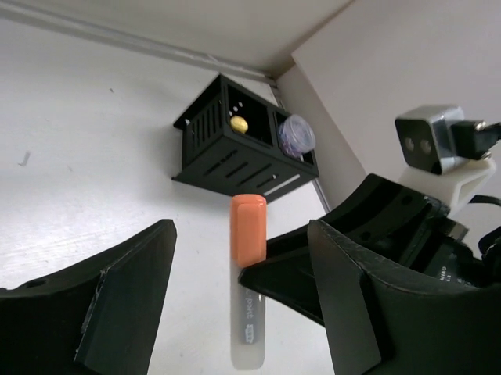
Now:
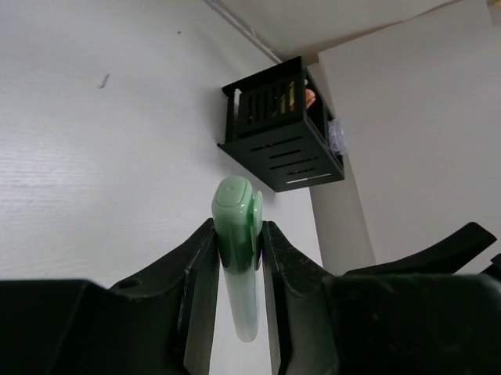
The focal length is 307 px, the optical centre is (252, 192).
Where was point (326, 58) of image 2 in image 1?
[300, 56]
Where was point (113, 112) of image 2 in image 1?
[39, 181]
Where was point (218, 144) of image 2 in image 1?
[173, 178]
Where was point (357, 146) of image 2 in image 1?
[355, 133]
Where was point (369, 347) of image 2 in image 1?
on the gripper
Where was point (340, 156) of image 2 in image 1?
[308, 153]
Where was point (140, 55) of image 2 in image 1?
[66, 124]
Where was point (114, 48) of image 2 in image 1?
[36, 127]
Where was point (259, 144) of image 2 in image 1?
[205, 167]
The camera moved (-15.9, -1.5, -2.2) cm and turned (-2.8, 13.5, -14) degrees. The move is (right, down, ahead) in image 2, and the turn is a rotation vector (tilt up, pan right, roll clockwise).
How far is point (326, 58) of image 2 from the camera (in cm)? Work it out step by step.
In image 1: (300, 56)
Lens distortion: small
With the camera's turn undone = (300, 56) rotated by (2.8, -13.5, 14) degrees = (262, 48)
Parallax in x = 262 - 326 = -64 px
Pixels from centre = 262 - 252 = 10 px
Depth = (focal length × move right - pixels from centre × move ahead) / parallax = (307 × (-15.9) - 10 × (-2.2)) / (-64) = (-4881.3 - (-22)) / (-64) = -4859.3 / (-64) = 75.9 cm
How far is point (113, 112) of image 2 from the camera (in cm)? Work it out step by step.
In image 1: (39, 181)
Lens distortion: small
With the camera's turn undone = (39, 181) rotated by (2.8, -13.5, 14) degrees = (-79, 88)
Parallax in x = -79 - 113 = -192 px
Pixels from centre = -79 - 252 = -331 px
Depth = (focal length × move right - pixels from centre × move ahead) / parallax = (307 × (-15.9) - (-331) × (-2.2)) / (-192) = (-4881.3 - 728.2) / (-192) = -5609.5 / (-192) = 29.2 cm
